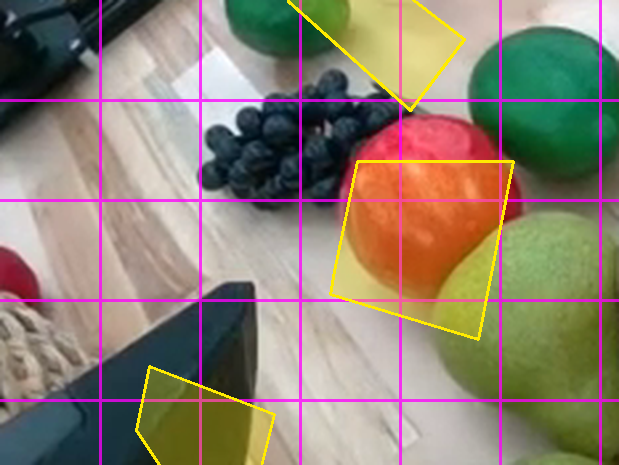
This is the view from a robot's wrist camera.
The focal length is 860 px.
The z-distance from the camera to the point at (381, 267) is 37.7 cm.
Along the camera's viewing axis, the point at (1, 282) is 51.2 cm out.
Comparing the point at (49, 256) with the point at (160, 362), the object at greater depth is the point at (49, 256).
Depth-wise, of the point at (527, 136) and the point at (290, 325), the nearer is the point at (527, 136).
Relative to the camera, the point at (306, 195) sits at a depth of 49.1 cm.
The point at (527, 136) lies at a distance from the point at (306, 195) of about 15.0 cm.
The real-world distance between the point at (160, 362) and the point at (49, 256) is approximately 51.7 cm.
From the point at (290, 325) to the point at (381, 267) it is 8.6 cm.
